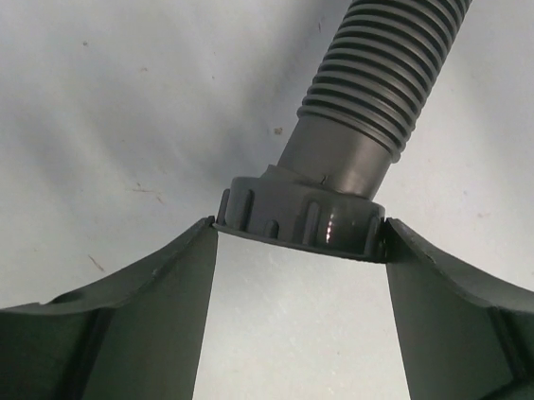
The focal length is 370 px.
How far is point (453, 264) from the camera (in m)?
0.099
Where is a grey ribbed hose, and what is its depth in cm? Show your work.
Position in the image: (388, 50)
Opposite edges: (348, 8), (446, 54)
Apparent span = √((446 − 348)² + (54 − 8)²) = 108 px
Physical span ≈ 4.2 cm
Depth = focal length × physical span / apparent span = 370 × 4.2 / 108 = 14.4 cm
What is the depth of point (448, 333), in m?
0.085
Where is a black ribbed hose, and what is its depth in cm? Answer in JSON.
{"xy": [310, 203], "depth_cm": 11.8}
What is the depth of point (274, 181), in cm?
12.1
